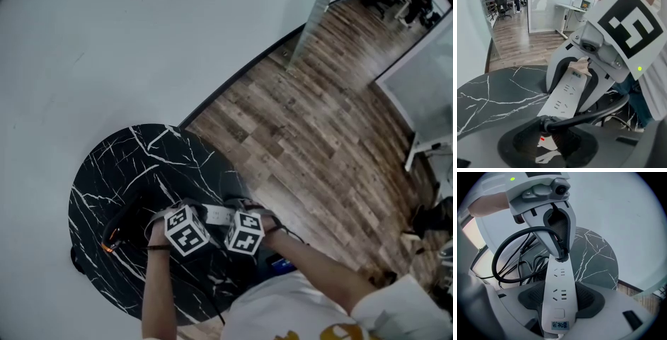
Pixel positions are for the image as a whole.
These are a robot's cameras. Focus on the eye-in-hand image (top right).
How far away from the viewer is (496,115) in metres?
0.106

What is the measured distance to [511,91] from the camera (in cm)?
14.0

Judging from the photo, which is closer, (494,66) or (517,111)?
(517,111)

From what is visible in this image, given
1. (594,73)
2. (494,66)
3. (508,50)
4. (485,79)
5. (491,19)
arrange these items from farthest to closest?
(491,19)
(508,50)
(494,66)
(485,79)
(594,73)

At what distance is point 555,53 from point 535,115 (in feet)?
0.389

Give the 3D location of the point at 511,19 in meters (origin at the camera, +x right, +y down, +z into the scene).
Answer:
(-1.636, -2.298, 1.684)

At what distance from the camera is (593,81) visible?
4.79 inches

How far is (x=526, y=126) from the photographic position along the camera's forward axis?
70 millimetres

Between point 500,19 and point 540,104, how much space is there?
3.513 m

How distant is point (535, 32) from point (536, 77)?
182.6 centimetres

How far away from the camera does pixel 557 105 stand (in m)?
0.128

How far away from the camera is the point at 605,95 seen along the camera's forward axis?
0.209 meters

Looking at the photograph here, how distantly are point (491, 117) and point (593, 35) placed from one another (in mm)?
204

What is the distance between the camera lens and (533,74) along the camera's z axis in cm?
17.9

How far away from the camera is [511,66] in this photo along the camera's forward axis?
884 mm

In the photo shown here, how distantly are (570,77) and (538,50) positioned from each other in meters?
1.208

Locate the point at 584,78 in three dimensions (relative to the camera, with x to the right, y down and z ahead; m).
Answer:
(0.055, -0.013, 0.184)

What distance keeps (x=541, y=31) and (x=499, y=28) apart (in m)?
1.254

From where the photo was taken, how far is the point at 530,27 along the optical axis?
128.0 cm

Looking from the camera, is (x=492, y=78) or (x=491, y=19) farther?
(x=491, y=19)

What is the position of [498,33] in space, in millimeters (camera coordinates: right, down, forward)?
(-1473, -1267, 1174)

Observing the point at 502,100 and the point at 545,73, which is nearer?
the point at 502,100

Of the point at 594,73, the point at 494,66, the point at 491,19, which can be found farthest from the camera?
the point at 491,19
